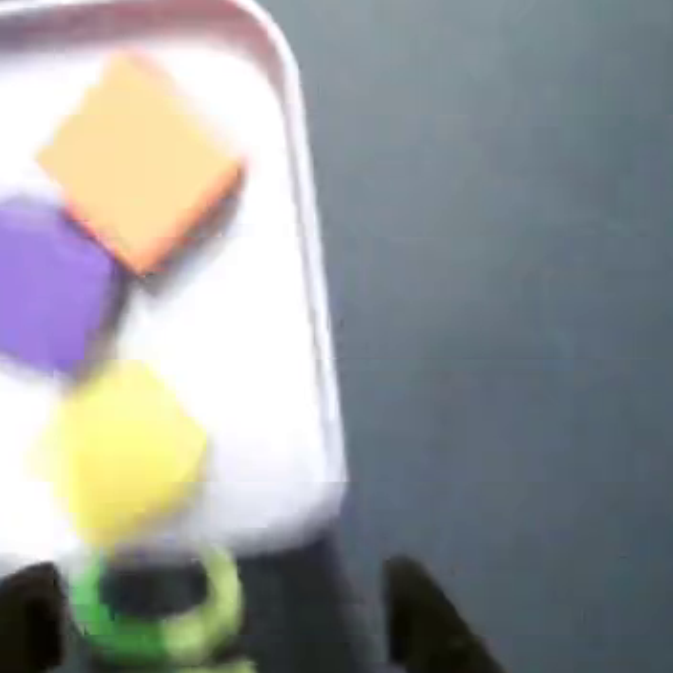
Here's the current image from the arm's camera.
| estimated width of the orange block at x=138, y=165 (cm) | 2.8 |
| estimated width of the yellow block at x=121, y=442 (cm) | 3.2 |
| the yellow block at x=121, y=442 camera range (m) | 0.138 |
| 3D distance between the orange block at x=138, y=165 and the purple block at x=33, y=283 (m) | 0.029 |
